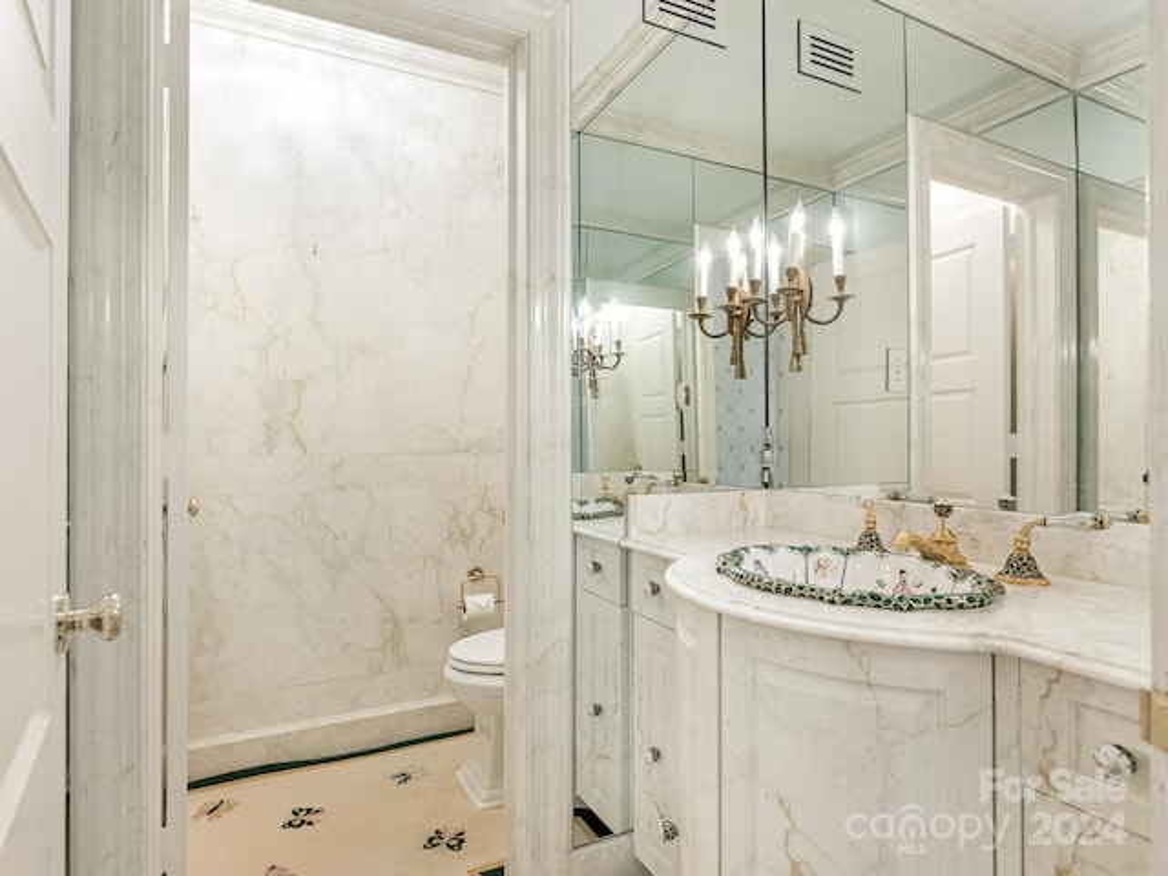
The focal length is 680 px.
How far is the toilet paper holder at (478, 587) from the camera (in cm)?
285.4
